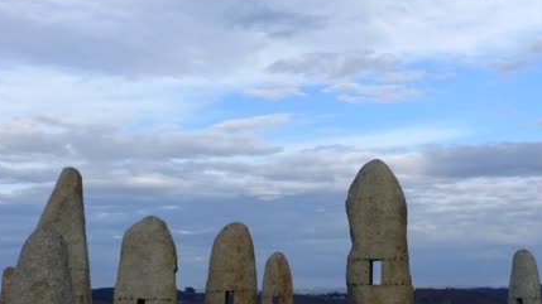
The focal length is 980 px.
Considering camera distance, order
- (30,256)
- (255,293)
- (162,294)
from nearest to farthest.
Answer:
(30,256), (162,294), (255,293)

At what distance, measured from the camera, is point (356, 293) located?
27.5 metres

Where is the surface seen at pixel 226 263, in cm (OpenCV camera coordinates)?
(-143, 361, 3187)

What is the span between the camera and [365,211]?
2795 centimetres

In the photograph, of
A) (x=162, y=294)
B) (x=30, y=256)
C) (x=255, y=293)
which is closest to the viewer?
(x=30, y=256)

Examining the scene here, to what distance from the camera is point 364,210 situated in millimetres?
27963

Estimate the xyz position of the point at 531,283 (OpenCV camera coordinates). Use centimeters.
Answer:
(905, 457, 3435)

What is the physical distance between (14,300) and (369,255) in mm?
11684

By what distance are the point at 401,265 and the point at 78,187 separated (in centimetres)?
1086

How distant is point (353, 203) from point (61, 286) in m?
11.3

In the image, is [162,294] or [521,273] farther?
[521,273]

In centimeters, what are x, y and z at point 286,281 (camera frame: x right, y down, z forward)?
(59, 509, 3846)

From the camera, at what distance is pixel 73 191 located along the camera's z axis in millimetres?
31404

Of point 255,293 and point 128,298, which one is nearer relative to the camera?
point 128,298

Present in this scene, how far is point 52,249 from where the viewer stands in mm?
19215

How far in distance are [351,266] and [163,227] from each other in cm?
564

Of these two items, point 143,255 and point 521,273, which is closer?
point 143,255

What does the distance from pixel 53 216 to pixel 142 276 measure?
674 centimetres

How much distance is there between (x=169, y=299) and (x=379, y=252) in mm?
6131

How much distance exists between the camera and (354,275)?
1096 inches

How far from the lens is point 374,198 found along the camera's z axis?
1098 inches

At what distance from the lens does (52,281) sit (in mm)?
18915

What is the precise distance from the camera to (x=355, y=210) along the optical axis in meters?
28.2
